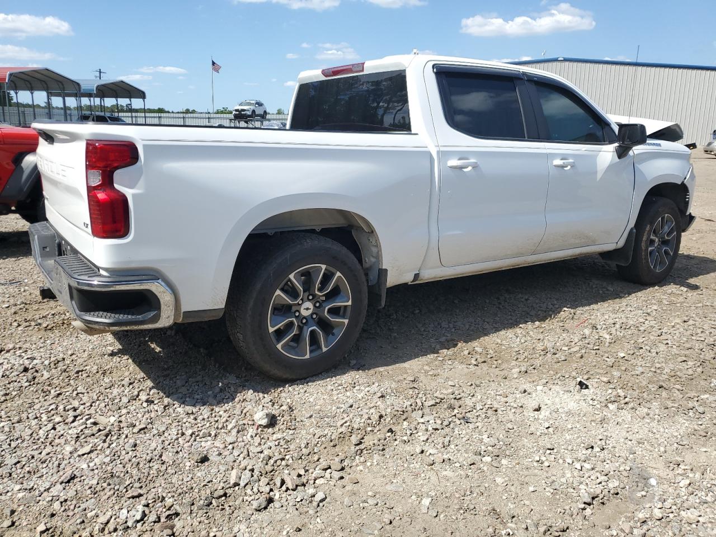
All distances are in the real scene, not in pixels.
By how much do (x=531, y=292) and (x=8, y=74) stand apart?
17.2 meters

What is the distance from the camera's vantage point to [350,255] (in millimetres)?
3703

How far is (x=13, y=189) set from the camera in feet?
21.4

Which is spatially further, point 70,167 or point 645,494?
point 70,167

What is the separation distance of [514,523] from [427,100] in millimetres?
2743

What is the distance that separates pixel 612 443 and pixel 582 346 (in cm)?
135

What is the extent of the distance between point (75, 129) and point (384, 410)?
219 cm

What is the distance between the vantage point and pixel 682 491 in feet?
8.82

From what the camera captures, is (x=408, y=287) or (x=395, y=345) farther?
(x=408, y=287)

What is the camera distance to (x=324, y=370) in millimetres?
3787

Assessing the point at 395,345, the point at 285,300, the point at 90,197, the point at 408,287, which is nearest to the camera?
the point at 90,197

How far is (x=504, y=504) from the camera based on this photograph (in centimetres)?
260

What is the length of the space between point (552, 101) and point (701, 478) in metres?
3.18

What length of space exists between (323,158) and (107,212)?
1.23 meters

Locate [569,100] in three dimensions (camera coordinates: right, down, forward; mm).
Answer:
(1790, -1417, 5078)

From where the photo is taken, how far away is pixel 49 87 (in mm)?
20812

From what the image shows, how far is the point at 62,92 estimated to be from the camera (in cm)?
2220

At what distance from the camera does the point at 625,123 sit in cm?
514

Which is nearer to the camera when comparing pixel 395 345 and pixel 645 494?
pixel 645 494

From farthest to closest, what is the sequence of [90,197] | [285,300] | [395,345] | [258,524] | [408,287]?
[408,287], [395,345], [285,300], [90,197], [258,524]

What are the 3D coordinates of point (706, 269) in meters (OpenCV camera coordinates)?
(3.86, 0.01, 6.66)

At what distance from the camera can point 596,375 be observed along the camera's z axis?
3.89 meters

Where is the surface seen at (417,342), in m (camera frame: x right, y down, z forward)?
(0.43, 0.54, 4.42)
